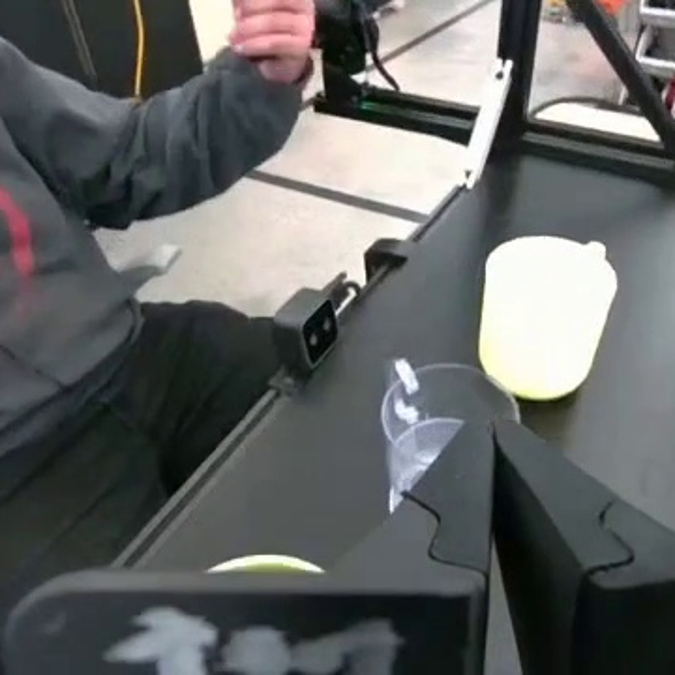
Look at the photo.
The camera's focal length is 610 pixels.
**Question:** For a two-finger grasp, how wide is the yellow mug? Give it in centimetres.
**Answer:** 8.3 centimeters

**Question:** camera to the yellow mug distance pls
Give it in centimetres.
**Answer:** 37.9 centimeters

